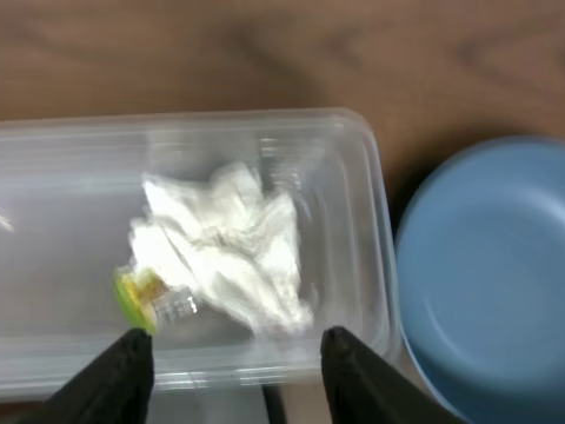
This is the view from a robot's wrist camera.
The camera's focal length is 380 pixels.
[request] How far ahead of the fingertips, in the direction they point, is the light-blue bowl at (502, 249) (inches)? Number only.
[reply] 7.2
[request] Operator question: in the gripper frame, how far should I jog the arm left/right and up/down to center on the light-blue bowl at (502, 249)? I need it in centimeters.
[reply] 21.0 to the right; 8.3 down
